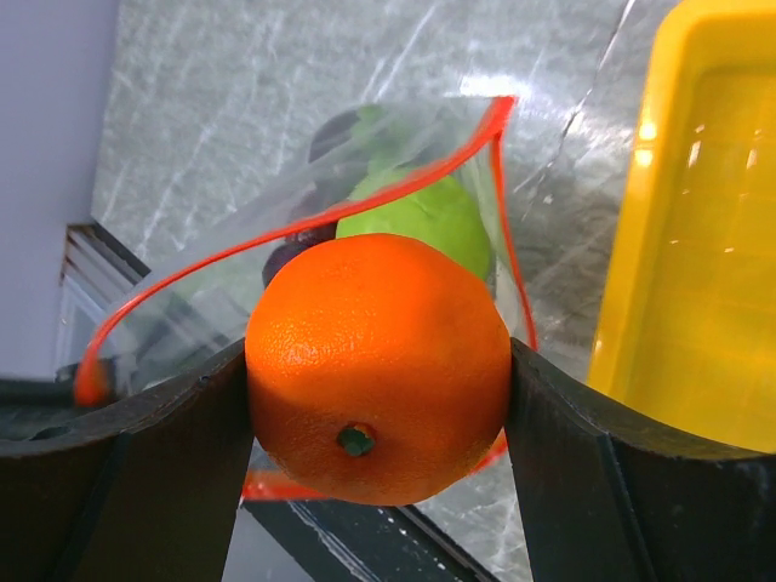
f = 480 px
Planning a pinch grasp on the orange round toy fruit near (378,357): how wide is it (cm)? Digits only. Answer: 6.4
